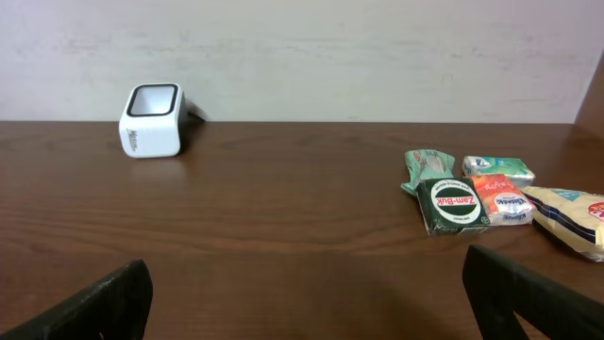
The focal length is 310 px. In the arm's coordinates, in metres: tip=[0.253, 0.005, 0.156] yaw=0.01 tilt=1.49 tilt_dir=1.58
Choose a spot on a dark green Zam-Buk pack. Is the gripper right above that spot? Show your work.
Dark green Zam-Buk pack: pixel (454, 212)
Where the gripper would land: below the picture
Gap right in the picture: about 0.171 m
Gap up in the picture: about 0.204 m
Picture right, in the arm's axes = (cos(yaw), sin(yaw)) = (cos(0.01), sin(0.01)) = (1.000, 0.010)
Picture up, in the arm's axes = (-sin(yaw), cos(yaw)) = (-0.010, 1.000)
Move = gap right * picture right + gap up * picture up = 0.171 * (1.000, 0.010) + 0.204 * (-0.010, 1.000) = (0.169, 0.206) m
Goal = tip + move = (0.253, 0.005) + (0.169, 0.206) = (0.422, 0.211) m
Distance to move = sqrt(0.169^2 + 0.206^2) = 0.266 m
Lined up (within 0.02 m)? 0.266 >= 0.02, so no
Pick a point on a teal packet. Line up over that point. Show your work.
Teal packet: pixel (428, 163)
Where the gripper would land: below the picture
Gap right in the picture: about 0.177 m
Gap up in the picture: about 0.302 m
Picture right, in the arm's axes = (cos(yaw), sin(yaw)) = (cos(0.01), sin(0.01)) = (1.000, 0.010)
Picture up, in the arm's axes = (-sin(yaw), cos(yaw)) = (-0.010, 1.000)
Move = gap right * picture right + gap up * picture up = 0.177 * (1.000, 0.010) + 0.302 * (-0.010, 1.000) = (0.174, 0.304) m
Goal = tip + move = (0.253, 0.005) + (0.174, 0.304) = (0.427, 0.309) m
Distance to move = sqrt(0.174^2 + 0.304^2) = 0.350 m
Already lined up (within 0.02 m)? 0.350 >= 0.02, so no
